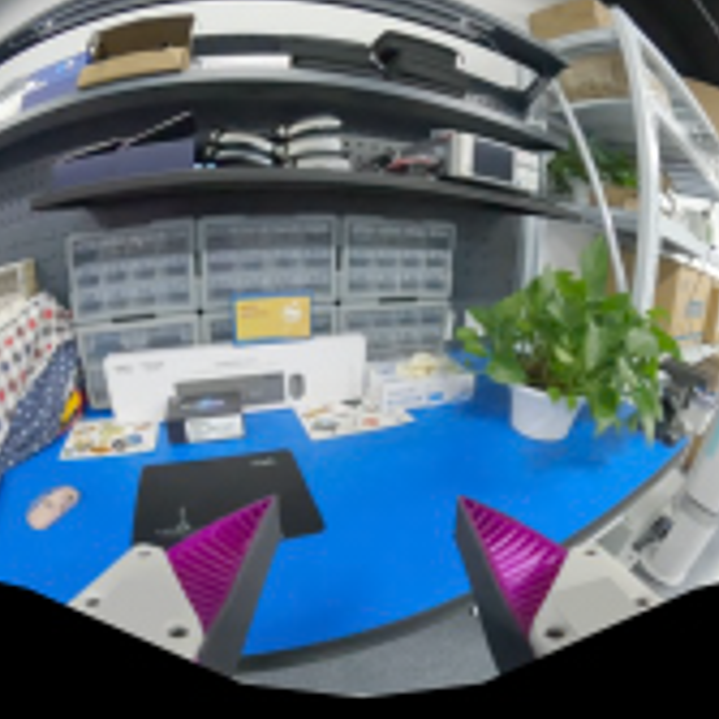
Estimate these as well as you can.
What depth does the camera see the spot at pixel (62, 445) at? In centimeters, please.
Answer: 54.9 cm, roughly.
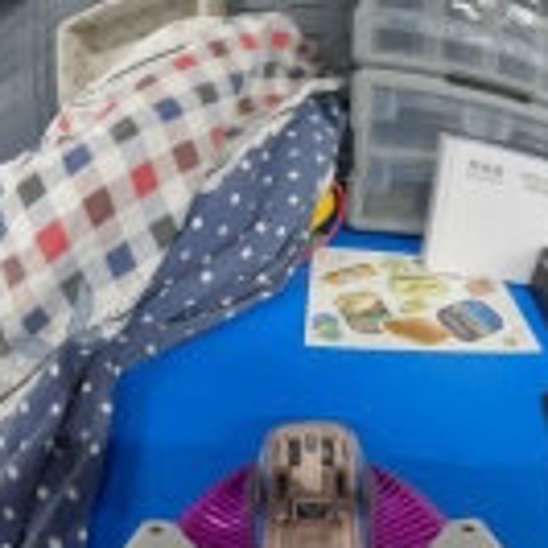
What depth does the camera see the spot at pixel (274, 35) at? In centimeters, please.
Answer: 32.1 cm, roughly.
